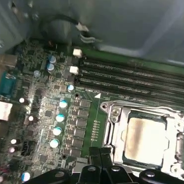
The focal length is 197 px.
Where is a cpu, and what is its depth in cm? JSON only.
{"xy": [143, 138], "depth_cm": 20.3}
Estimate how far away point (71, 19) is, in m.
0.180
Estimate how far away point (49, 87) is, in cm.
22.1
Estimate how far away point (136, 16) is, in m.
0.161
